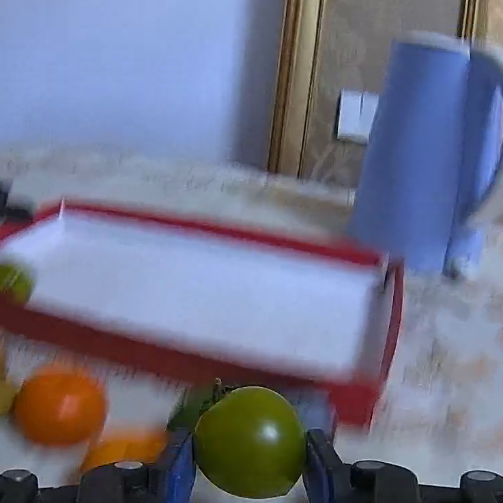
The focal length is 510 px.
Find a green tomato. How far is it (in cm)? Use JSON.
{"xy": [251, 441], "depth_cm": 12.7}
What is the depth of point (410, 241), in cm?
47.8
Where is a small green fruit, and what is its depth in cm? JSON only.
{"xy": [12, 282], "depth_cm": 32.4}
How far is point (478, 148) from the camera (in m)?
0.426
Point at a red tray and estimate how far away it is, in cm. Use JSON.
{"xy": [152, 353], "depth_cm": 27.6}
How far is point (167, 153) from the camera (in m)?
1.096
